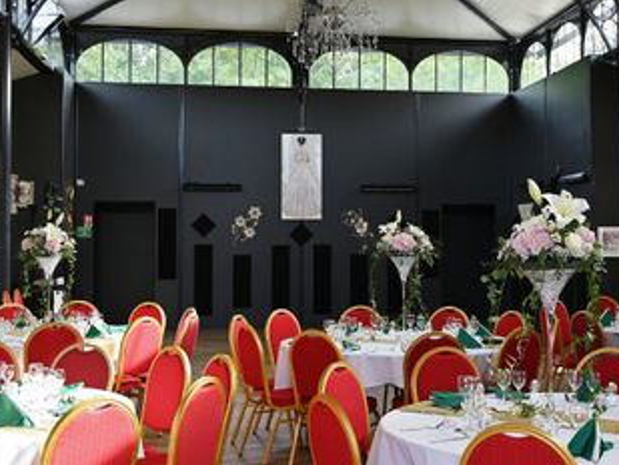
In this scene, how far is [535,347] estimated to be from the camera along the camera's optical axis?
6.39 meters

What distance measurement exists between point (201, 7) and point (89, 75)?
261 cm

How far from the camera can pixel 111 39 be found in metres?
18.1

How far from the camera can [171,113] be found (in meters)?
18.0

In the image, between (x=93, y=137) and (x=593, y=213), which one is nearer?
(x=593, y=213)

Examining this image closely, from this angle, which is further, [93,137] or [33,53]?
[93,137]

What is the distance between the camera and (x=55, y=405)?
4.60 metres

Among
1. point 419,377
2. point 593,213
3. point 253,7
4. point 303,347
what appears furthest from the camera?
point 253,7

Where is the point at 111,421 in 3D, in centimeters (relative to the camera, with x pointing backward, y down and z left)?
(-376, 75, 78)

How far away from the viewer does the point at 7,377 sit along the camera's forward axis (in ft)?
15.6

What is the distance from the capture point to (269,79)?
18353 millimetres

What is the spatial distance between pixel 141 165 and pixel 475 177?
6.48 metres

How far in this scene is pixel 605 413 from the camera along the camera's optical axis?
14.0ft

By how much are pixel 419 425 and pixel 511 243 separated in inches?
40.0

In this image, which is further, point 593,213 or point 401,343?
point 593,213

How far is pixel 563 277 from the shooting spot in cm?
447

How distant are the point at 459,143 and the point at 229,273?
5.19m

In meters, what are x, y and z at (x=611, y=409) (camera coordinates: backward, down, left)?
(-4.36, 0.86, -1.46)

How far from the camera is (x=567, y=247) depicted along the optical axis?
436cm

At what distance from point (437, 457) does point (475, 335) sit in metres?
4.12

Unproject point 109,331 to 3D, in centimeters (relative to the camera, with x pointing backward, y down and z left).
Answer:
(-930, 97, 194)

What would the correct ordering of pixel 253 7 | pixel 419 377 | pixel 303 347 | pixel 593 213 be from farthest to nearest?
1. pixel 253 7
2. pixel 593 213
3. pixel 303 347
4. pixel 419 377

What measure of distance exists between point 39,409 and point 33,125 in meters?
13.3
